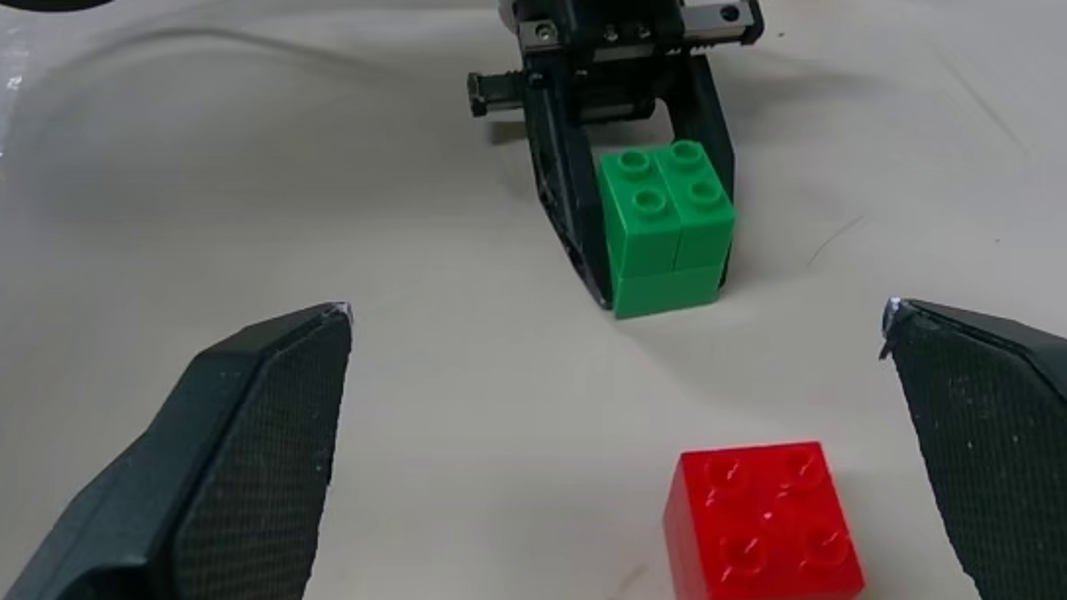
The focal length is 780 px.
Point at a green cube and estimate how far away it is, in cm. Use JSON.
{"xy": [705, 208], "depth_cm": 20.1}
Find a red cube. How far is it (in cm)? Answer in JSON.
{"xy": [762, 551], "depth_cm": 14.5}
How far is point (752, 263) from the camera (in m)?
0.24
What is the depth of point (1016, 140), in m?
0.27
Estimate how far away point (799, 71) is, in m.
0.30
